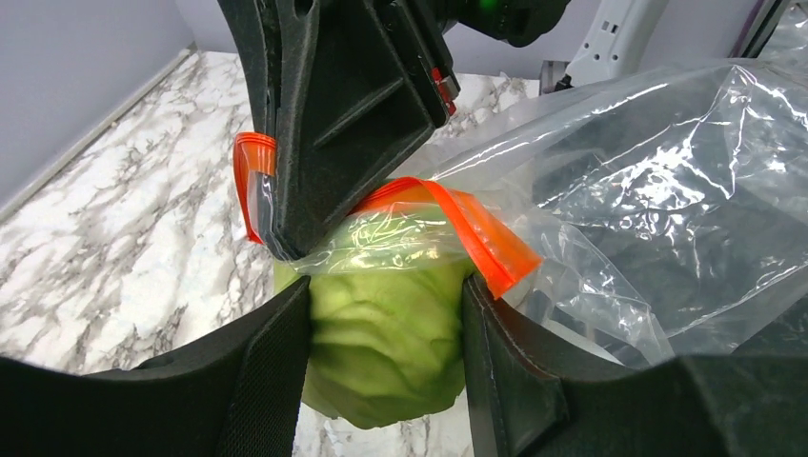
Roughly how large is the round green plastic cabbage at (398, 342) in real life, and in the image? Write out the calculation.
True size ≈ 4.7 cm
Endpoints: (313, 337), (460, 347)
Size in the image = √((460 − 313)² + (347 − 337)²) = 147 px
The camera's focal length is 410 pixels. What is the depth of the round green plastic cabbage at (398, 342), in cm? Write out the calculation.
Depth = focal length × true size / size in the image = 410 × 4.7 / 147 = 13.1 cm
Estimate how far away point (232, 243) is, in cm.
52.8
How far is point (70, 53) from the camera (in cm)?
65.4
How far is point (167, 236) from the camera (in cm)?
53.8
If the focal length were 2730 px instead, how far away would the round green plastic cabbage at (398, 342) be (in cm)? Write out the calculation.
Depth = focal length × true size / size in the image = 2730 × 4.7 / 147 = 87.3 cm
